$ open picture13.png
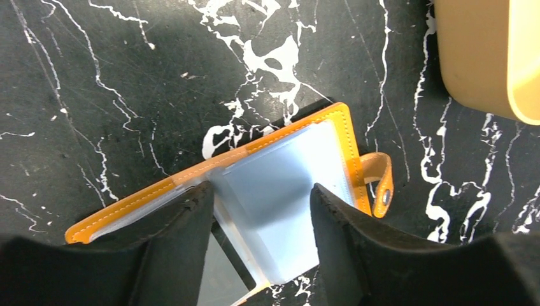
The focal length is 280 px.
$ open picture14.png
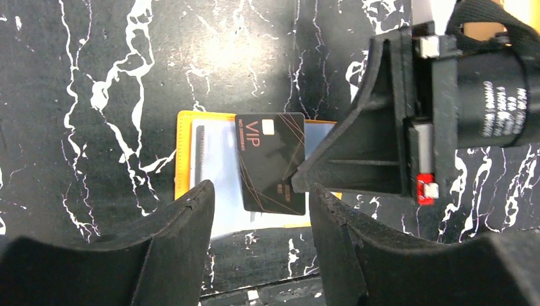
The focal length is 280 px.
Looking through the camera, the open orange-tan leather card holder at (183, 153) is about 0.227 m away.
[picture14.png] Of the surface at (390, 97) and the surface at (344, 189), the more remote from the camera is the surface at (344, 189).
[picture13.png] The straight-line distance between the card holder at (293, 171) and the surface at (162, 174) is 0.069 m.
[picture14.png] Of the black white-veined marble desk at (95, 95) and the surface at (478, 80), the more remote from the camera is the black white-veined marble desk at (95, 95).
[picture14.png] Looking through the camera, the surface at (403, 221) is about 0.313 m away.
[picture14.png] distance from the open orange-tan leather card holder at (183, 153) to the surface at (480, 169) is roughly 0.350 m
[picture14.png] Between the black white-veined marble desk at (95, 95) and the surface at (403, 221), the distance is 0.327 m.
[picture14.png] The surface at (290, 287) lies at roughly 0.285 m from the camera.
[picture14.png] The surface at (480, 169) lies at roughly 0.334 m from the camera.
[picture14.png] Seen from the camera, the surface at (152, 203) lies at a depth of 0.227 m.
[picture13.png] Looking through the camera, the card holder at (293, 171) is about 0.151 m away.
